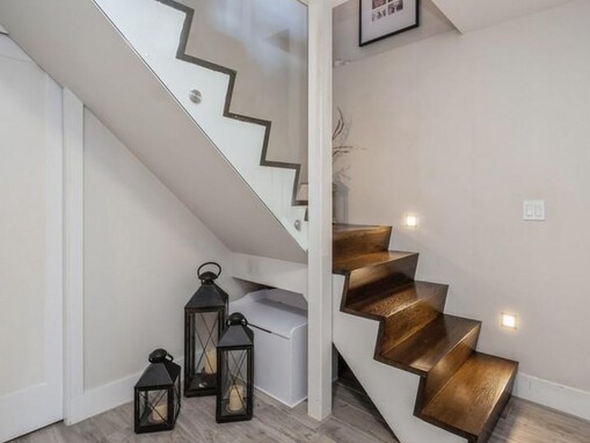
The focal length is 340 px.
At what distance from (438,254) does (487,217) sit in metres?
0.40

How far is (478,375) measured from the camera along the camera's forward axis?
72.4 inches

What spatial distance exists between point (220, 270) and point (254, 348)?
0.60 meters

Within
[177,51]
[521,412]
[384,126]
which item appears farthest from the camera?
[384,126]

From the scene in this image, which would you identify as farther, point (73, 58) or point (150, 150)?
point (150, 150)

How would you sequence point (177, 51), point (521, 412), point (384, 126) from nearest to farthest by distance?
point (177, 51) < point (521, 412) < point (384, 126)

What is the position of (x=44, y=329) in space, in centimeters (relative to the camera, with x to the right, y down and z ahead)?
(-126, 55, 186)

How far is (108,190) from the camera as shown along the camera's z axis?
6.60ft

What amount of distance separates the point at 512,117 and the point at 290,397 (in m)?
2.10

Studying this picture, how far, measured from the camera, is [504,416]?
1.77 metres

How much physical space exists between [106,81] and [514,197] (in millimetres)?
2207

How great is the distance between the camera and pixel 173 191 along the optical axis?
2.22 metres

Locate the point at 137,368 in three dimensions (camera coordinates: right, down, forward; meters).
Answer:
(-0.93, 0.88, 2.13)

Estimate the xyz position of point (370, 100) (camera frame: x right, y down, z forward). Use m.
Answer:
(0.60, -0.95, 2.66)

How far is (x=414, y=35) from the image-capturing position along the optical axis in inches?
94.8

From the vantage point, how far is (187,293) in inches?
92.6

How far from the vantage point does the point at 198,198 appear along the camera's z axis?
2104 mm

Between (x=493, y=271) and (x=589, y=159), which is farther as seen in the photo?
(x=493, y=271)

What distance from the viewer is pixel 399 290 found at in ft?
7.09

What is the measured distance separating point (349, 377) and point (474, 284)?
3.42 ft

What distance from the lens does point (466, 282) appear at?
215 cm

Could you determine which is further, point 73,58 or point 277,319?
point 277,319

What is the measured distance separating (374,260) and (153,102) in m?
1.46
